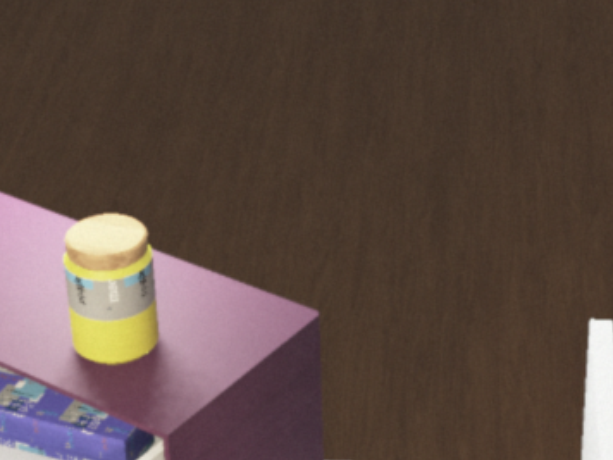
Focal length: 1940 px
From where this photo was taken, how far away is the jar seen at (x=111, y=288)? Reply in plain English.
1.47 metres from the camera.
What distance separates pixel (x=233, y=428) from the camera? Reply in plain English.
Its depth is about 1.51 metres.
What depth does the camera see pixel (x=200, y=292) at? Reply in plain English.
About 1.60 metres.
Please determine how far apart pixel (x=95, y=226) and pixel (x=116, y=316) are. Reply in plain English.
About 0.07 metres, straight-line.
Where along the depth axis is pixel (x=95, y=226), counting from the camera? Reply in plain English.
It's 1.50 metres away.
